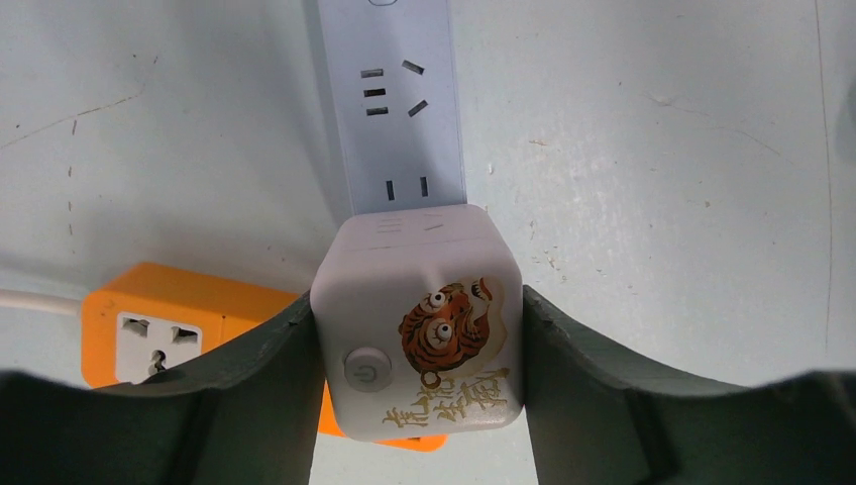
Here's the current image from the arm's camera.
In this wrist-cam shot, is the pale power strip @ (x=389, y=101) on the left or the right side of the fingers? Left.
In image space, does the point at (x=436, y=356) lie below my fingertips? Yes.
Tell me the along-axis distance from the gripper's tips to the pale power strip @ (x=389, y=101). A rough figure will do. ~0.05 m.
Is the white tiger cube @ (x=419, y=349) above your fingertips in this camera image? No.
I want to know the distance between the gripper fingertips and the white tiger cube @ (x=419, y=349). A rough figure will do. ~0.03 m.
